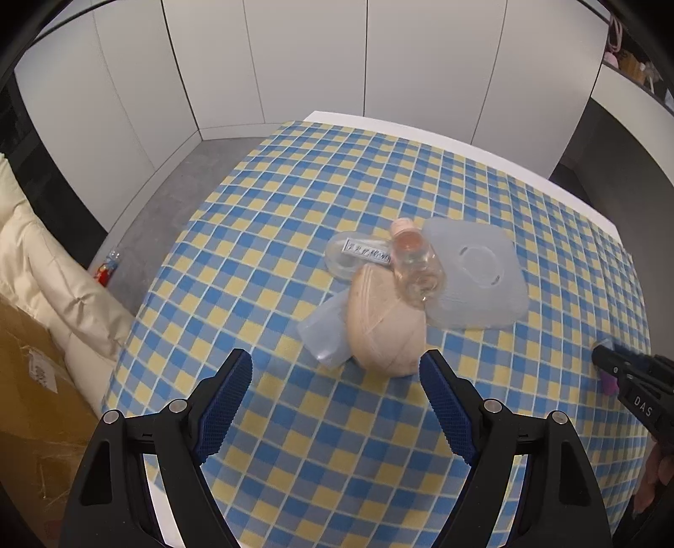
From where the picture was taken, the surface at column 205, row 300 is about 17.9 centimeters away.
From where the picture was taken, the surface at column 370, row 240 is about 19.0 centimeters away.
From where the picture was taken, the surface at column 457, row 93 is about 69.4 centimeters away.
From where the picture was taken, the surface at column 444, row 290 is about 14.9 centimeters away.
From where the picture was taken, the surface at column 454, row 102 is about 73.2 centimeters away.
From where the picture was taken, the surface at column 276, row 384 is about 15.1 centimeters away.
